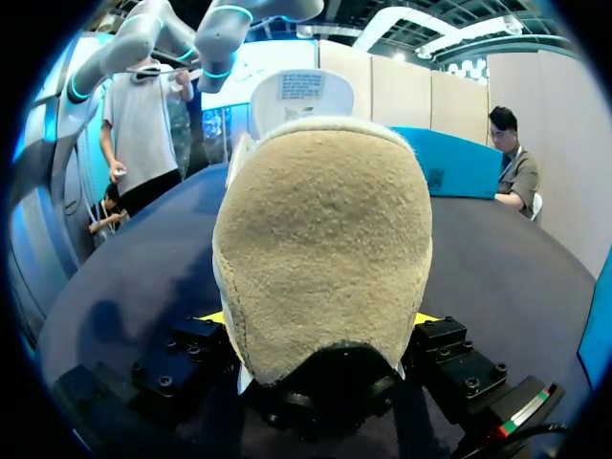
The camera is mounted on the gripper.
Does the spot at pixel x=455, y=273 or the spot at pixel x=242, y=98 sit farther from the camera? Answer: The farther one is the spot at pixel x=242, y=98.
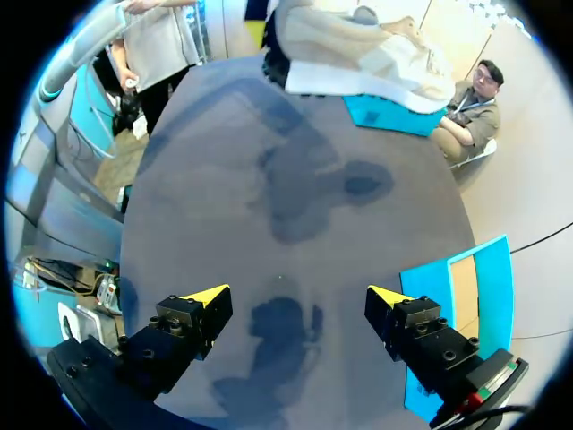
Does the spot at pixel x=273, y=185 or the spot at pixel x=379, y=141 sit farther from the camera? Answer: The farther one is the spot at pixel x=379, y=141.
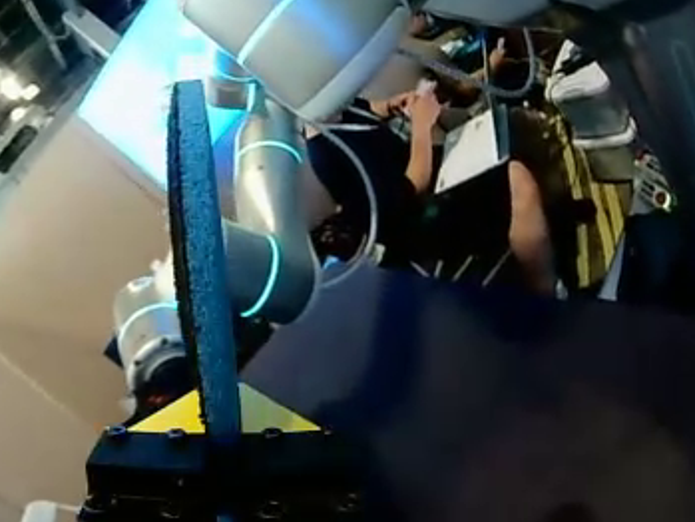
Does the spot at pixel x=30, y=218 or the spot at pixel x=313, y=279 sit farther from the camera? Answer: The farther one is the spot at pixel x=30, y=218.
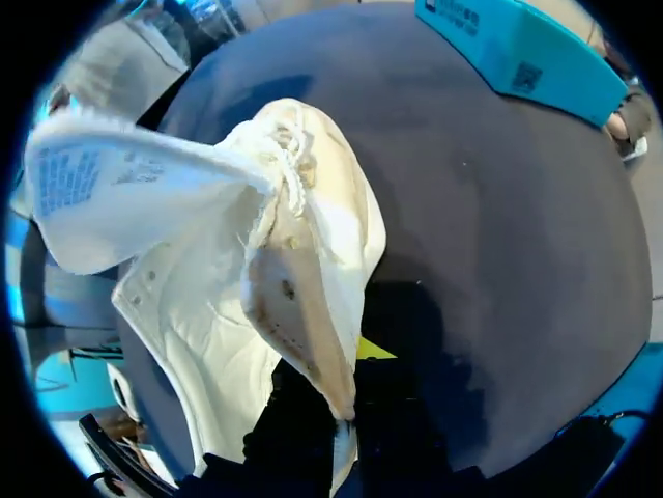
Does the spot at pixel x=443, y=85 or the spot at pixel x=489, y=268 sit farther from the camera? Answer: The farther one is the spot at pixel x=443, y=85.
